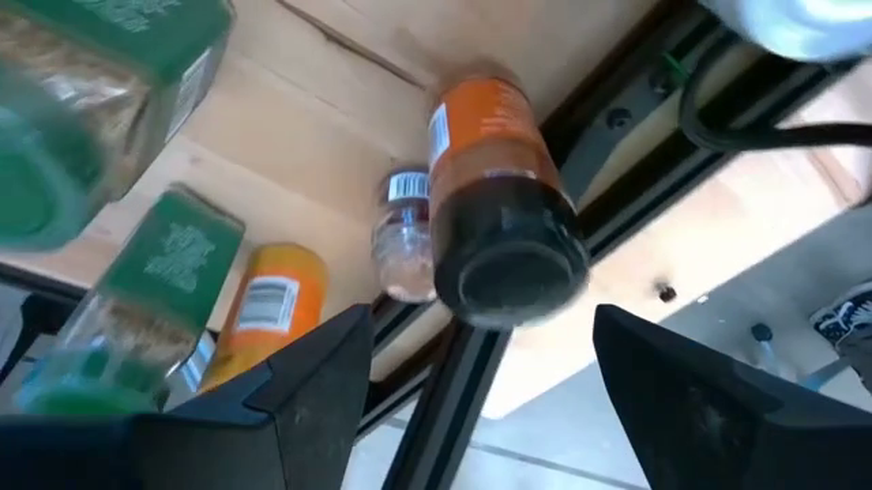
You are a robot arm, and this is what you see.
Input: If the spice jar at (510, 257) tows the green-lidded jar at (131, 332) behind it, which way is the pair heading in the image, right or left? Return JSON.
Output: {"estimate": "right"}
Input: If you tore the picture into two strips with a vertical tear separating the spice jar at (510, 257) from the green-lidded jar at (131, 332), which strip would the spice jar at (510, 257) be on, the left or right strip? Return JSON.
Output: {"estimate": "right"}
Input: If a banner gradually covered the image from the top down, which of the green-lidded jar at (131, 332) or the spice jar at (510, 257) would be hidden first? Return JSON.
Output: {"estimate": "the spice jar"}
